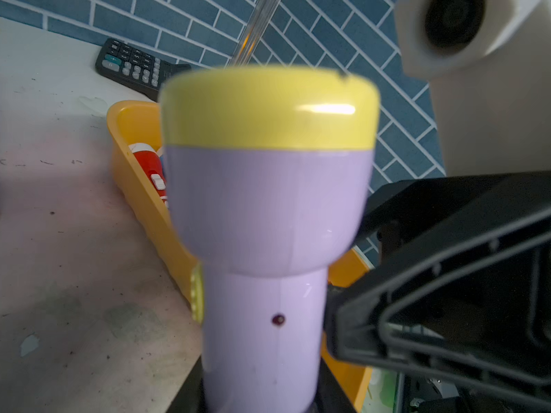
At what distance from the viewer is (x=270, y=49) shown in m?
0.603

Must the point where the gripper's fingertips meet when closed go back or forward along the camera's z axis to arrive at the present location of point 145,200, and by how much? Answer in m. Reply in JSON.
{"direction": "forward", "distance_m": 0.106}

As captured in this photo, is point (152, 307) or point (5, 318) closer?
point (5, 318)

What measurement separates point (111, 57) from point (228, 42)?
1.047ft

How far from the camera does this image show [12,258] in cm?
15.8

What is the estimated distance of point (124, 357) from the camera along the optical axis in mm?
165

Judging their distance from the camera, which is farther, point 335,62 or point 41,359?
point 335,62

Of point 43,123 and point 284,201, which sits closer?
point 284,201

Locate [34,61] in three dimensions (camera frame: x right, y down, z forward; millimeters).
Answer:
(-306, -172, 282)

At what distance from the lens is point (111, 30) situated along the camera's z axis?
40.9 cm

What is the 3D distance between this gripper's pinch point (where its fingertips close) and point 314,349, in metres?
0.039

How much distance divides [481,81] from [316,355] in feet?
0.333

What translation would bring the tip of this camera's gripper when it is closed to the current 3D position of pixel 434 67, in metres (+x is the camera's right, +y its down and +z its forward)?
(0.065, -0.103, 0.001)

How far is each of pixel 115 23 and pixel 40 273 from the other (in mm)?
437

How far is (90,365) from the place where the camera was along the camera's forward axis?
0.496 feet

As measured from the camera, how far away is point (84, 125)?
0.271m

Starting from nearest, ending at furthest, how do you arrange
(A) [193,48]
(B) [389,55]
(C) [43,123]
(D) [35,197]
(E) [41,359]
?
(E) [41,359]
(D) [35,197]
(C) [43,123]
(B) [389,55]
(A) [193,48]

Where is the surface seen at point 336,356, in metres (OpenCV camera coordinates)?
(0.019, 0.043, 0.071)

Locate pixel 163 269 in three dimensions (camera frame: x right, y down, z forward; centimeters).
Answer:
(-11.5, 6.1, 22.5)

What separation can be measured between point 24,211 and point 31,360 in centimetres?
11.4

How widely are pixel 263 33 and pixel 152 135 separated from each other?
477 millimetres

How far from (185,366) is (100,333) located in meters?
0.073

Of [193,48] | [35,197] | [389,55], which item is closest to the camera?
[35,197]

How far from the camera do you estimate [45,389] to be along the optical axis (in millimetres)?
131

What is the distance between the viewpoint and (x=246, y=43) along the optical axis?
2.011ft

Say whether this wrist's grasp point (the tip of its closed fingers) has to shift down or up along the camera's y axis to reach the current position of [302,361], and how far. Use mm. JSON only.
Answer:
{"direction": "up", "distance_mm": 18}

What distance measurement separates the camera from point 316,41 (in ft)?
1.815
